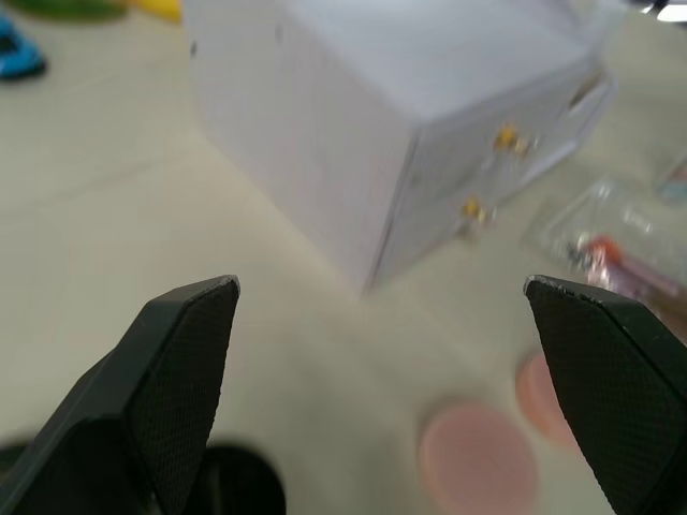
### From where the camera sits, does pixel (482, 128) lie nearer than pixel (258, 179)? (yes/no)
Yes.

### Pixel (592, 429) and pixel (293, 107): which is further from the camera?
Pixel (293, 107).

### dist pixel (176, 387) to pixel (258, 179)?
245 mm.

